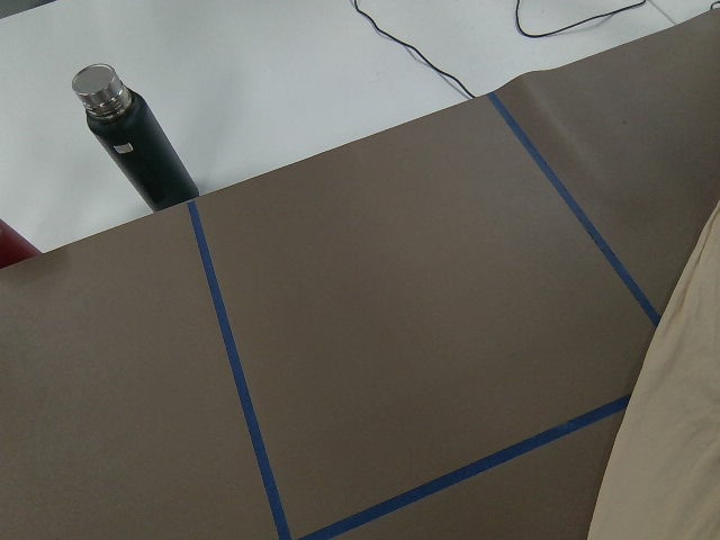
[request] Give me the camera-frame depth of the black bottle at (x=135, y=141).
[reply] ~23.8 in
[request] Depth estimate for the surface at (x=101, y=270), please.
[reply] ~23.3 in
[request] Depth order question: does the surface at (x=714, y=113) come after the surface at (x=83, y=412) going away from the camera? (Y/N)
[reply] Y
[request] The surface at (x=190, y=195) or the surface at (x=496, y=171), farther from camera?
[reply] the surface at (x=190, y=195)
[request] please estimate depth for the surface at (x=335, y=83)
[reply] ~33.4 in
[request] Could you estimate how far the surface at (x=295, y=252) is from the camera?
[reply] ~23.0 in
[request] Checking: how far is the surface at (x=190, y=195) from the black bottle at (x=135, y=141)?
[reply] ~5.0 in
